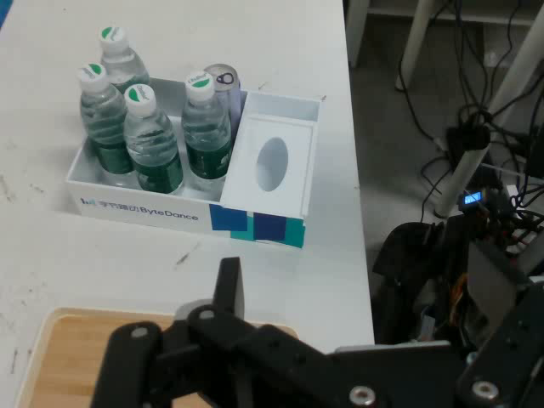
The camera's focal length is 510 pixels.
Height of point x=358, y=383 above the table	50.6 cm
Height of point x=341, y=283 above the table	0.0 cm
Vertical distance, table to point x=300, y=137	7.6 cm
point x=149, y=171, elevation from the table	8.8 cm
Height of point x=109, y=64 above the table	15.7 cm
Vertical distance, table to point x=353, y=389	50.7 cm
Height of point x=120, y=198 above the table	6.0 cm
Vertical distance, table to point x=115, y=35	19.4 cm
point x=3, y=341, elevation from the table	0.0 cm
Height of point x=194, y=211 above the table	5.5 cm
